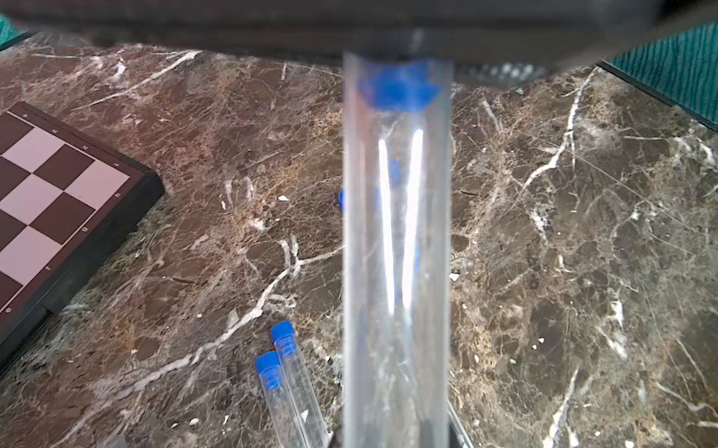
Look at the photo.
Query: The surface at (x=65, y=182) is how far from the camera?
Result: 13.7 inches
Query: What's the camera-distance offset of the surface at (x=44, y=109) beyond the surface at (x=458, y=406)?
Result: 4.0 inches
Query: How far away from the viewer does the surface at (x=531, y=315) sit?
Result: 13.6 inches
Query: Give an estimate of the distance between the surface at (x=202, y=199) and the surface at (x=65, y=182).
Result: 3.9 inches
